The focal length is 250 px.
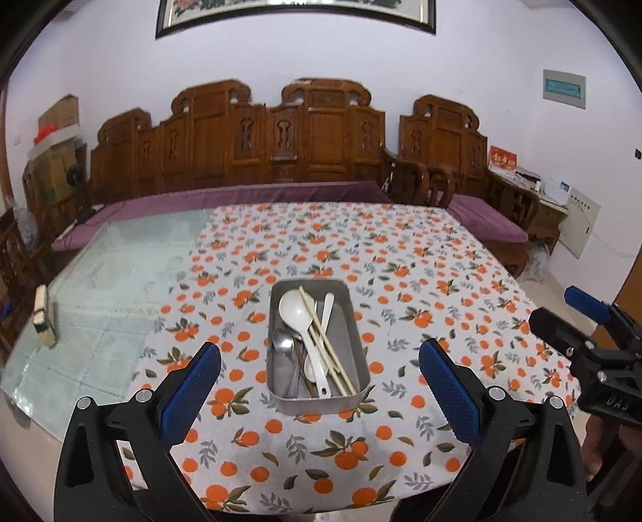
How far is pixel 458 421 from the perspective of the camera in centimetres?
6.9

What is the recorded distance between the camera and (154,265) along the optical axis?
51.9cm

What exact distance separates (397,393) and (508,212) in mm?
1499

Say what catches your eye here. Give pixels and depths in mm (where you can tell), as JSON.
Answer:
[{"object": "carved wooden bench", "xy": [289, 145], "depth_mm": 1274}, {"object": "large white spoon", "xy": [299, 317], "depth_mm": 364}, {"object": "metal tray", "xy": [355, 343], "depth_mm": 352}, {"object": "metal spoon", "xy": [283, 345], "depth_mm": 348}, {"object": "tablecloth", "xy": [405, 281], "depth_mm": 499}, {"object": "small brush-like block", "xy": [43, 321]}]

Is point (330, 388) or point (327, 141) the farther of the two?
point (327, 141)

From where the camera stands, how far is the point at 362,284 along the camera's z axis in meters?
0.486

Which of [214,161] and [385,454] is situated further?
[214,161]

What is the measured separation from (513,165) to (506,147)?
0.473ft

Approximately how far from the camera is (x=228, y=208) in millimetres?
772

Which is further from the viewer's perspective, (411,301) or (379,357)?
(411,301)

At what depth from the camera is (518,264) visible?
1.089 meters

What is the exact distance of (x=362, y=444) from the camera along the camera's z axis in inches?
9.60

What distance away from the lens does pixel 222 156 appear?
125.8cm

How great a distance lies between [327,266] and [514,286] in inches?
19.26

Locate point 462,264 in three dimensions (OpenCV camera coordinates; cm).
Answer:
(36.5, -2.2, 56.0)

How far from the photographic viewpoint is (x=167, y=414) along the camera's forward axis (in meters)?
0.060

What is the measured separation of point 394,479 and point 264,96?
1.648 m

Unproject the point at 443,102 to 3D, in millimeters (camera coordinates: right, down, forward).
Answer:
(801, -1108, 1165)
